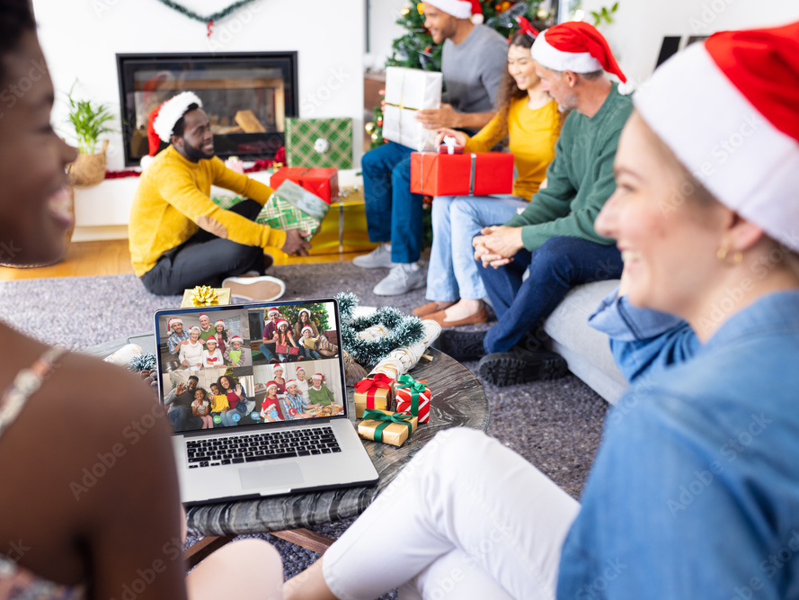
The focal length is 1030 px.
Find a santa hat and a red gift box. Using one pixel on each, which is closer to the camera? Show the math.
Santa hat: pixel (575, 49), depth ~ 288.3 cm
Red gift box: pixel (462, 174), depth ~ 332.1 cm
Comparison: 288.3 < 332.1
Answer: santa hat
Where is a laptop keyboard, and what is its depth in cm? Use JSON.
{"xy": [261, 447], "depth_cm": 195.0}
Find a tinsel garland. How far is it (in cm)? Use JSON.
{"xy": [380, 317], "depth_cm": 244.7}
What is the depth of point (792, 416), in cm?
131.3
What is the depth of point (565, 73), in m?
2.90
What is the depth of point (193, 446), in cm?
195.5
